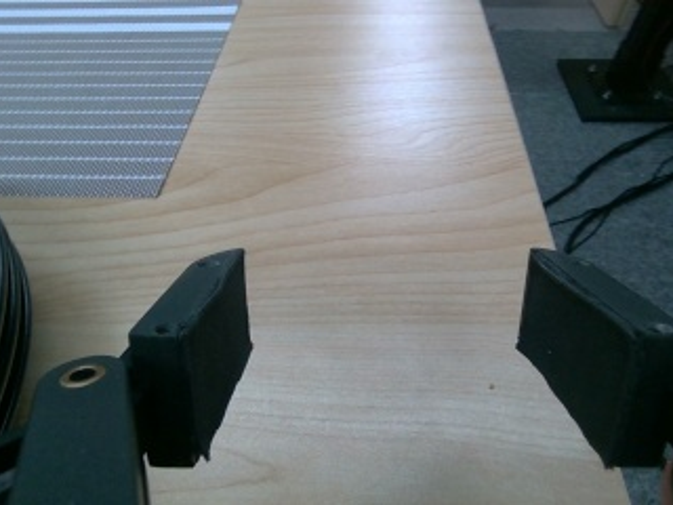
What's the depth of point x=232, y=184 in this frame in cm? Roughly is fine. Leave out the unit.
21
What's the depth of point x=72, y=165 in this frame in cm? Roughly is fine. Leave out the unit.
23
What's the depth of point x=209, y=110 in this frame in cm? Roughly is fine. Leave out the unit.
25
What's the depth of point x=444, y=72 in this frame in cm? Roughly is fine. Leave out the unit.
26
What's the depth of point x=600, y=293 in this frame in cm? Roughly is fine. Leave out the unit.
8
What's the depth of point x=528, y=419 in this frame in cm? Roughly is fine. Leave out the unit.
14
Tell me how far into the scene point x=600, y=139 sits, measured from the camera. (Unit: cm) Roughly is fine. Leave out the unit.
118
